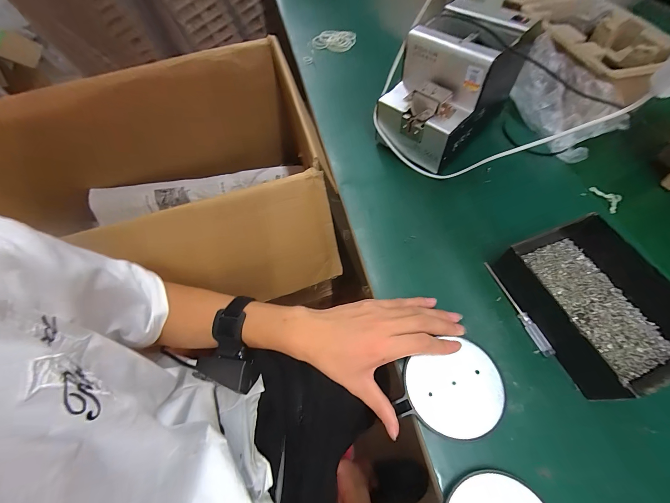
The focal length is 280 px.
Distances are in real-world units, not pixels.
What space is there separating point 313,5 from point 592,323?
36.28 inches

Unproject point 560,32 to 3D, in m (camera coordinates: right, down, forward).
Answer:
(0.334, -0.325, 0.417)

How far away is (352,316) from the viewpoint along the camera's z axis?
1.002ft

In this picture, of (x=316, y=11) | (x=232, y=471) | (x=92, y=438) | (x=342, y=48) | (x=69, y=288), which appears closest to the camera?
(x=92, y=438)

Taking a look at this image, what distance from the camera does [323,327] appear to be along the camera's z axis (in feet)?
0.984

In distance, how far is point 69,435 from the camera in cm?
17.4

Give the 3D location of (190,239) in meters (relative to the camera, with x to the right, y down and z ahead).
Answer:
(-0.186, -0.016, 0.361)

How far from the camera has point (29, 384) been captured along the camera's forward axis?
0.161 metres

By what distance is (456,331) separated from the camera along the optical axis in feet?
0.998

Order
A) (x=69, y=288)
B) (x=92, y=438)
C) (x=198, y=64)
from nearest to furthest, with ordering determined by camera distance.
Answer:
(x=92, y=438)
(x=69, y=288)
(x=198, y=64)

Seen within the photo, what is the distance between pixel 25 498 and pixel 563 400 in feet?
1.369

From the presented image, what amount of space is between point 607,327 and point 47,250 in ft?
1.752

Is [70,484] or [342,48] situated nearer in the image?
[70,484]

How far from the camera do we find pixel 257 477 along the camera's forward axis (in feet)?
1.133

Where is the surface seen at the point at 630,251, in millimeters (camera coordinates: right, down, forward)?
(363, 0, 346)

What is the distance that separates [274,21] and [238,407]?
0.631 m

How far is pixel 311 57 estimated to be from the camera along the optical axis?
603 millimetres

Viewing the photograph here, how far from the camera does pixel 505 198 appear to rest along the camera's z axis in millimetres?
398

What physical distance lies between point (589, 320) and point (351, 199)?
1.059ft

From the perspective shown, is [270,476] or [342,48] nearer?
[270,476]

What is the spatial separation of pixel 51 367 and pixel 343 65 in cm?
68.2

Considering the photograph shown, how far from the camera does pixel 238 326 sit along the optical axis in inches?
12.30

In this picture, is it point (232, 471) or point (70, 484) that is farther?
point (232, 471)
